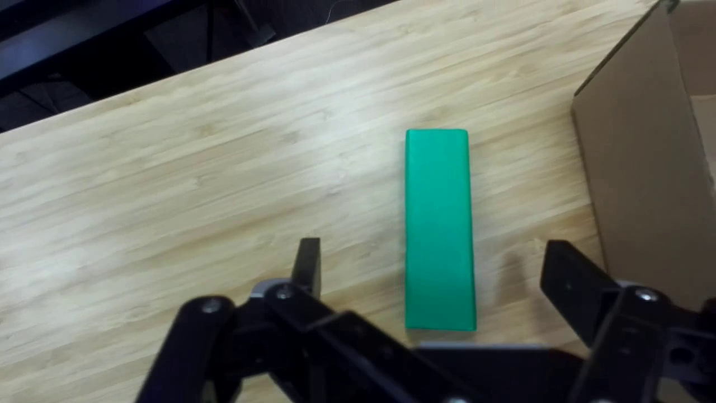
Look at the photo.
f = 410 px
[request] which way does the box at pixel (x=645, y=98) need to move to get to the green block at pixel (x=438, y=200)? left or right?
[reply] left
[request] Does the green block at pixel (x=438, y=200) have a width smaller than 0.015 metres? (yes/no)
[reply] no
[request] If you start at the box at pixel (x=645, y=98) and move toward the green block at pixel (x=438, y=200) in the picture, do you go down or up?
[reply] down
